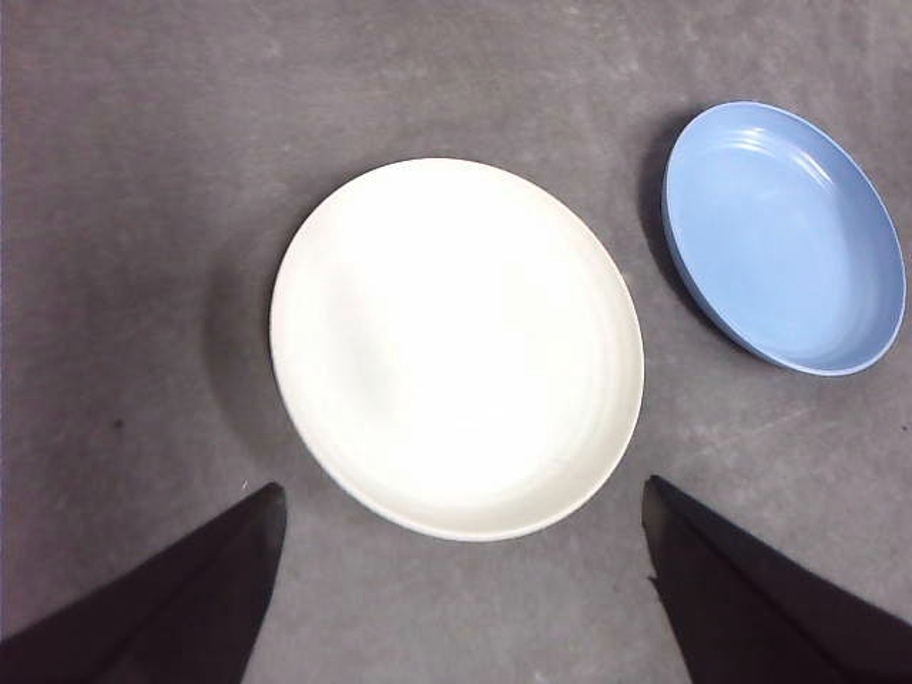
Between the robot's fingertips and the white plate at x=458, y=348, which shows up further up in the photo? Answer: the white plate at x=458, y=348
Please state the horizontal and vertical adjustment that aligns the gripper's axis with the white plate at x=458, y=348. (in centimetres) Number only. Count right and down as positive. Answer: (-0.6, 5.5)
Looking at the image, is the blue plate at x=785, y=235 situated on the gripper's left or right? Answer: right
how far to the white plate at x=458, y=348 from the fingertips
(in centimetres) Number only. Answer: 22.9
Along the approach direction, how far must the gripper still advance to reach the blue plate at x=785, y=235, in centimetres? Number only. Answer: 36.0
